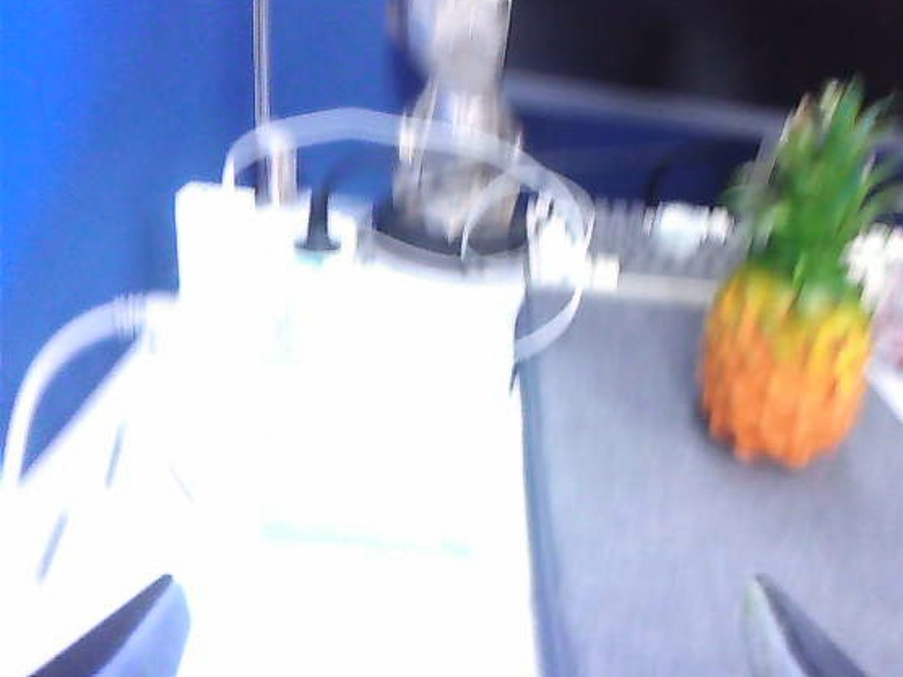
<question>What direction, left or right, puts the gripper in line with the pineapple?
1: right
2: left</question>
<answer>1</answer>
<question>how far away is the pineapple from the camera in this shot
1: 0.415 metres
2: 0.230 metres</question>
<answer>1</answer>
